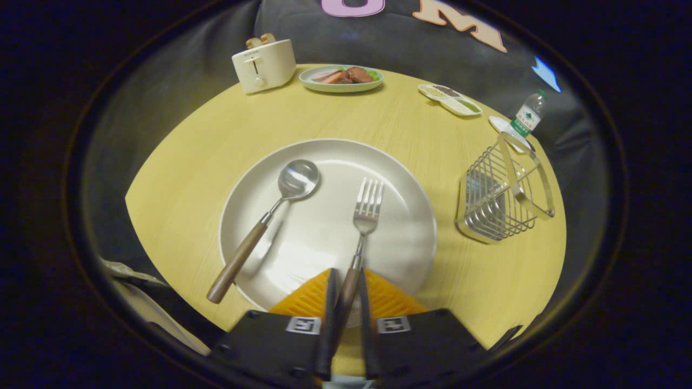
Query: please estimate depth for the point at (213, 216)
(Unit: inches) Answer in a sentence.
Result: The camera sees the point at (213, 216) at a depth of 7 inches.
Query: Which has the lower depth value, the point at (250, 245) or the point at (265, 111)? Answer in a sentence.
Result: Between the point at (250, 245) and the point at (265, 111), the one that comes first in depth is the point at (250, 245).
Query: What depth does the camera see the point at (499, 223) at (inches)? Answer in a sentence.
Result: From where the picture was taken, the point at (499, 223) is about 6 inches away.
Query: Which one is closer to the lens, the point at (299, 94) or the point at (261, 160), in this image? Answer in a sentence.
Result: Of the two, the point at (299, 94) and the point at (261, 160), the one nearest the camera is the point at (261, 160).
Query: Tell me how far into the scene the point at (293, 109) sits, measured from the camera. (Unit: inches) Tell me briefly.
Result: The point at (293, 109) sits 11 inches from the camera.
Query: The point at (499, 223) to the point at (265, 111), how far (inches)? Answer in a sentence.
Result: The estimated distance from the point at (265, 111) to the point at (499, 223) is 17 inches.
